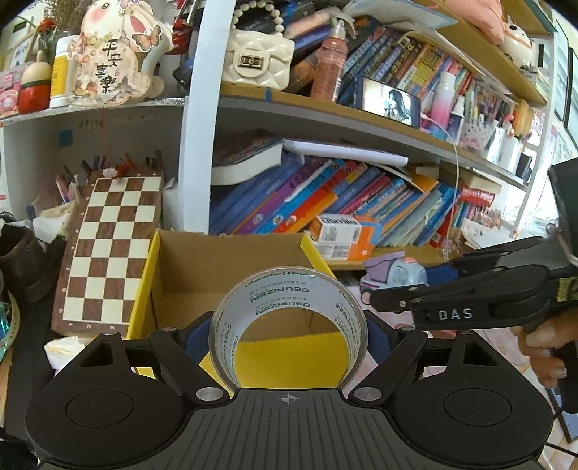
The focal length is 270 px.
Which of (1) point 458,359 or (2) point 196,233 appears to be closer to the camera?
(1) point 458,359

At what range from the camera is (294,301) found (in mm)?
165

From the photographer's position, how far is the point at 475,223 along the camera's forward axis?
658 mm

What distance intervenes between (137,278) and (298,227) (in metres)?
0.31

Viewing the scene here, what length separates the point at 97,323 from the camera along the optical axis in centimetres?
27.1

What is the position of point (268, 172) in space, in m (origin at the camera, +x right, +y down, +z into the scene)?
(-0.038, -0.139, 0.473)

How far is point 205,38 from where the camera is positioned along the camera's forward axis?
253mm

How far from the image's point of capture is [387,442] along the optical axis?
0.137 feet

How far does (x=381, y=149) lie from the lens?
2.248 feet

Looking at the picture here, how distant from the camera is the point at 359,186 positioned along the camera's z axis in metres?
0.53

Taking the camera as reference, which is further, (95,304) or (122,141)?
(122,141)

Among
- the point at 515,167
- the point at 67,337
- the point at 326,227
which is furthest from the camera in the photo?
the point at 515,167

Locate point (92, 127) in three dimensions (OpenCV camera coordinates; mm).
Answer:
(-482, -299, 478)

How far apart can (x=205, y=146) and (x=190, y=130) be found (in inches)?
1.19

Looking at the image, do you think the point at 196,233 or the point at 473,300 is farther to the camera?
the point at 196,233

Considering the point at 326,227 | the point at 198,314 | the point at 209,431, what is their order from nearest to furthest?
1. the point at 209,431
2. the point at 198,314
3. the point at 326,227

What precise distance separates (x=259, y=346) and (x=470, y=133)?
0.62 meters

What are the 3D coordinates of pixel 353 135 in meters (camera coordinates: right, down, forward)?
(0.165, -0.293, 0.638)

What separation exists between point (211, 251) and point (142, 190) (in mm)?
157

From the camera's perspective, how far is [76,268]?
0.962 feet

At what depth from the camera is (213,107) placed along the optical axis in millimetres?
307

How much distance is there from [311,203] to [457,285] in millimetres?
404

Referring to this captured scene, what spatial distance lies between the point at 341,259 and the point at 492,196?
61.6cm
